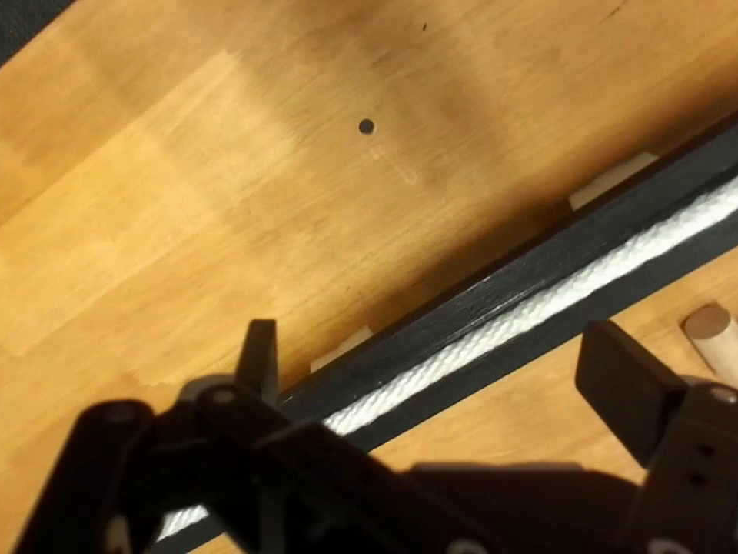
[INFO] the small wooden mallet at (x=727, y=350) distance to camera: 0.40 meters
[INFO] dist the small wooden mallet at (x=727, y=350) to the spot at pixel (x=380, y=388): 0.24 meters
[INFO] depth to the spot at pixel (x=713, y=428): 0.10 meters
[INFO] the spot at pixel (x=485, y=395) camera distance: 0.44 meters
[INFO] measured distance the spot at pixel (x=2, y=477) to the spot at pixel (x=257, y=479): 0.47 meters
